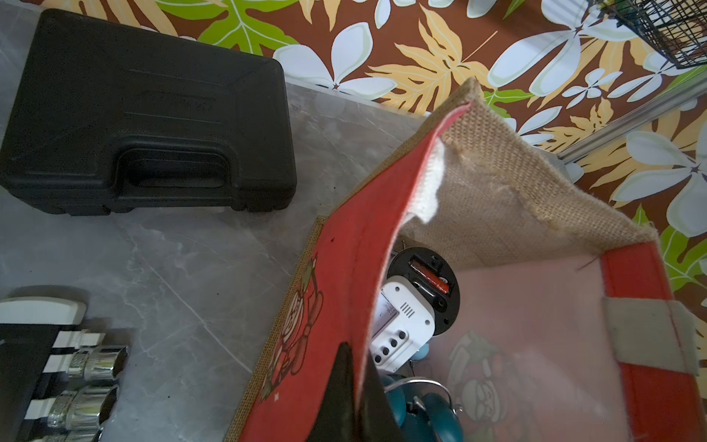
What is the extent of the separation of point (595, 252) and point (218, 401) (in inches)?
13.69

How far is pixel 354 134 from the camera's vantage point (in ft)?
1.41

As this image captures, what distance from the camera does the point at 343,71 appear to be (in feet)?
1.47

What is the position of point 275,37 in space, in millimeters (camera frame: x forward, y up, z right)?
(384, 264, -118)

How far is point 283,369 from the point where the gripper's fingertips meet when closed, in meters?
0.07

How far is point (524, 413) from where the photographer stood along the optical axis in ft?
0.65

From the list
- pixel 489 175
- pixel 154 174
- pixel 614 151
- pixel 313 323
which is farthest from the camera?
pixel 614 151

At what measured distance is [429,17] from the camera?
37.7cm

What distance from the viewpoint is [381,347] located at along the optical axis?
0.21m

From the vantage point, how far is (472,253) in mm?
259

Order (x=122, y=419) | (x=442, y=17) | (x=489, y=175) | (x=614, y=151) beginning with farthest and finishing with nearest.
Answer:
(x=614, y=151)
(x=442, y=17)
(x=122, y=419)
(x=489, y=175)

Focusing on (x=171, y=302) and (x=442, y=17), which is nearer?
(x=171, y=302)

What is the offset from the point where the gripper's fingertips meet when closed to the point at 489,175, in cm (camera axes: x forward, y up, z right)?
(5.3, 7.5, 8.2)

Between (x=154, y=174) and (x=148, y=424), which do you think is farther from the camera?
(x=154, y=174)

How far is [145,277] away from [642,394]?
1.319 ft

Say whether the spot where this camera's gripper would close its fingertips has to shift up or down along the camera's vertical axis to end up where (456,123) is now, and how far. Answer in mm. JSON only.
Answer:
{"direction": "up", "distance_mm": 95}

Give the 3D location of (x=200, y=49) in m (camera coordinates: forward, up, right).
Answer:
(0.290, 0.186, -0.178)

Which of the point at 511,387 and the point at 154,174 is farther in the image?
the point at 154,174

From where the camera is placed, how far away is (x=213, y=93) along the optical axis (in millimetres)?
276

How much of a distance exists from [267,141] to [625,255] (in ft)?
1.07

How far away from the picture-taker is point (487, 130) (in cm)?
12.2

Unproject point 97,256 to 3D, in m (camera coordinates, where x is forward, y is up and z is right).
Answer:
(0.240, -0.035, -0.248)

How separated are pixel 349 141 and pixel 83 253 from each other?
13.68 inches

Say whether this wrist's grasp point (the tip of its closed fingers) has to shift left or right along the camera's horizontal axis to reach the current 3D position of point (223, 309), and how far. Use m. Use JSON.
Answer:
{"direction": "left", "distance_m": 0.138}

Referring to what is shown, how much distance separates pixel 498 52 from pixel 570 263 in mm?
399

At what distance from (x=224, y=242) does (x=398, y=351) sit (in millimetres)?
220

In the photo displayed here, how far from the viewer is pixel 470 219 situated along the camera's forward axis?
8.10 inches
